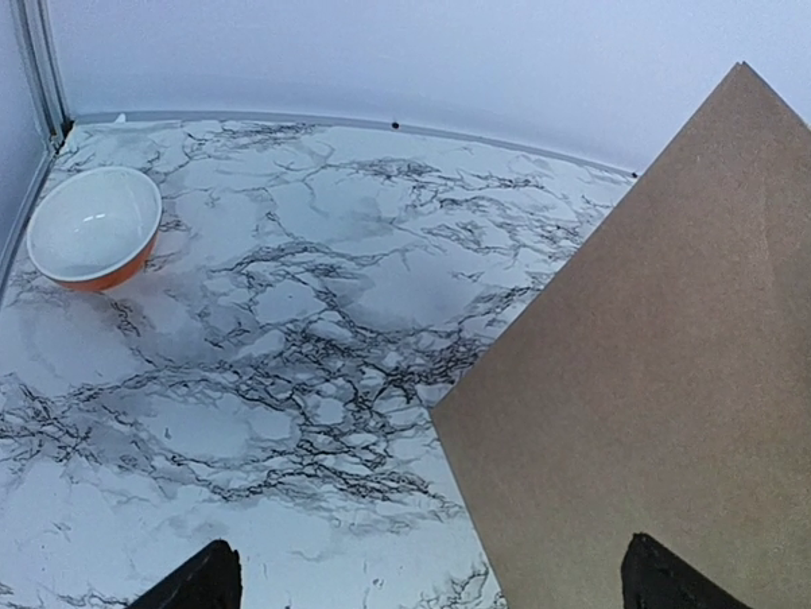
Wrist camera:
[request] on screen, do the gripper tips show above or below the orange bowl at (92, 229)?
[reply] In the photo, the gripper tips are below the orange bowl at (92, 229).
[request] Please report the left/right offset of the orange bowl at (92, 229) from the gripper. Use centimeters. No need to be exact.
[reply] Just about 29cm left.
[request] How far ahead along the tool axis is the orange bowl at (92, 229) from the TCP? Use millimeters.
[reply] About 254mm.
